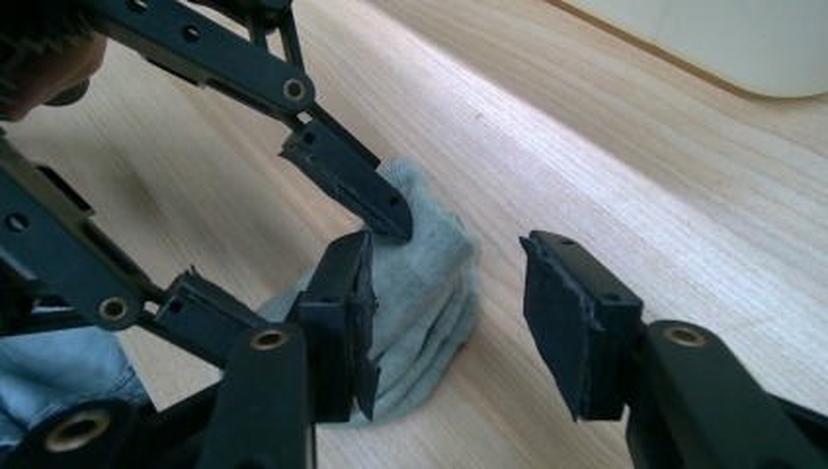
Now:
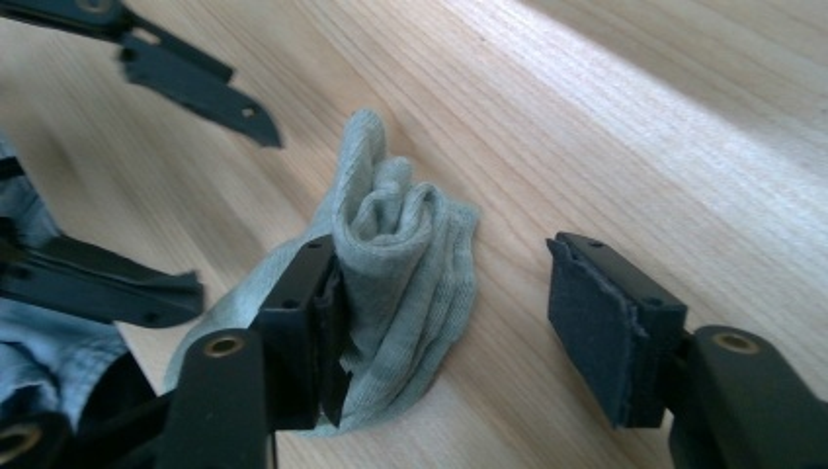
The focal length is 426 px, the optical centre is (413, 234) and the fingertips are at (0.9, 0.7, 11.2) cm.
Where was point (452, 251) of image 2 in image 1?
[465, 268]
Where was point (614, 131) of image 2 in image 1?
[579, 187]
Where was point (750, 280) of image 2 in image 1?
[683, 296]
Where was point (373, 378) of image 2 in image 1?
[392, 366]
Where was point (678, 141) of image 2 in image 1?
[625, 195]
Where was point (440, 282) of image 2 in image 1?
[456, 288]
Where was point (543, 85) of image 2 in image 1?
[526, 150]
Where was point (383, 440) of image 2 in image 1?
[389, 436]
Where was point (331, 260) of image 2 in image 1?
[360, 256]
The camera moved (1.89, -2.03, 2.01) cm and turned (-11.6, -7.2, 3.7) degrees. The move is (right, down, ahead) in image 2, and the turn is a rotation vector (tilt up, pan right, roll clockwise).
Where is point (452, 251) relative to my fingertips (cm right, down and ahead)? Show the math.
Same point in image 1: (465, 268)
Lens distortion: small
Without the rotation = (465, 268) rotated by (11.6, 7.2, -3.7) degrees = (520, 176)
Shift in y = 176 - 251 = -75 px
Pixels from centre = 176 - 234 = -58 px
Depth = (focal length * move down - pixels from centre * move ahead) / shift = (426 * (-2.03) - (-58) * 2.01) / (-75) = (-864.78 - (-116.58)) / (-75) = -748.2 / (-75) = 10.0 cm
Right of the camera = (x - centre x) * depth / focal length = (452 - 413) * 10.0 / 426 = 0.9 cm
Down from the camera = (y - centre y) * depth / focal length = (251 - 234) * 10.0 / 426 = 0.4 cm
Offset = (right, down, depth) - fingertips = (0.9, 0.4, 10.0) - (0.9, 0.7, 11.2) = (0.0, -0.3, -1.2) cm
Would the fingertips close on that exact spot? yes
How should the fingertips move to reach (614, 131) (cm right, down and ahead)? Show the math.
Same point in image 1: (579, 187)
Lens distortion: small
Without the rotation = (579, 187) rotated by (11.6, 7.2, -3.7) degrees = (648, 77)
Shift in y = 77 - 131 = -54 px
Pixels from centre = 77 - 234 = -157 px
Depth = (focal length * move down - pixels from centre * move ahead) / shift = (426 * (-2.03) - (-157) * 2.01) / (-54) = (-864.78 - (-315.57)) / (-54) = -549.21 / (-54) = 10.2 cm
Right of the camera = (x - centre x) * depth / focal length = (614 - 413) * 10.2 / 426 = 4.8 cm
Down from the camera = (y - centre y) * depth / focal length = (131 - 234) * 10.2 / 426 = -2.5 cm
Offset = (right, down, depth) - fingertips = (4.8, -2.5, 10.2) - (0.9, 0.7, 11.2) = (3.9, -3.2, -1.0) cm
Would the fingertips close on that exact spot? no
